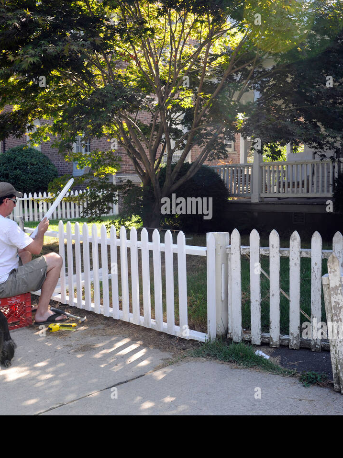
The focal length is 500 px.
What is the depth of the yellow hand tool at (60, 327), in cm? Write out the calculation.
Edge pixels: (47, 327), (76, 326)
Real span parallel to the image plane: about 30.3 cm
Span in the image = sqrt((76 - 47)^2 + (327 - 326)^2) = 29 px
Depth = focal length * real span / span in the image = 500 * 30.3 / 29 = 522.4 cm
